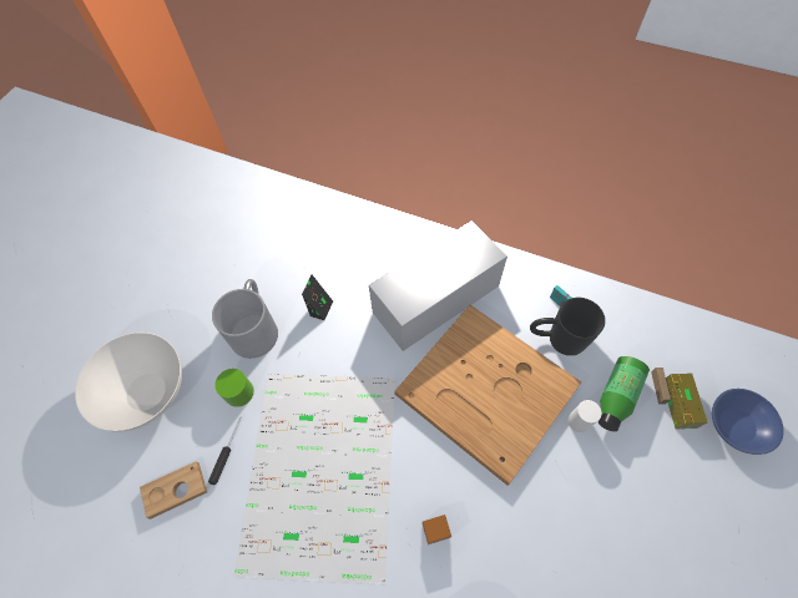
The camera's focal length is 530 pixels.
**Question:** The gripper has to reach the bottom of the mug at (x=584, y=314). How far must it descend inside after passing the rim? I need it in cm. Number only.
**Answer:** 7.9

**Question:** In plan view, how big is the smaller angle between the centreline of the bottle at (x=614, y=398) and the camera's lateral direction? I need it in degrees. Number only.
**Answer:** 59

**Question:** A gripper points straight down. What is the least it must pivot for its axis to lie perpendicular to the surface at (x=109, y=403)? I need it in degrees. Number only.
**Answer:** 42

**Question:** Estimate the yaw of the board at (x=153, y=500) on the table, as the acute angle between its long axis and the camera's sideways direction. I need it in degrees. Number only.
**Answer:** 25

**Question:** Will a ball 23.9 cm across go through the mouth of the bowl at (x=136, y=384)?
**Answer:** no

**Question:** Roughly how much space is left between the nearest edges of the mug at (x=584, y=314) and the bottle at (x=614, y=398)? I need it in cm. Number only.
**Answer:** 4.7

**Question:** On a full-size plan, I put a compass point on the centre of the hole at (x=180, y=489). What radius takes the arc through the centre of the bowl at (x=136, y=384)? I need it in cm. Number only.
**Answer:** 17.9

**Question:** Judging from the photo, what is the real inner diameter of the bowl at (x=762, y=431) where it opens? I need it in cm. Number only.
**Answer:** 9.6

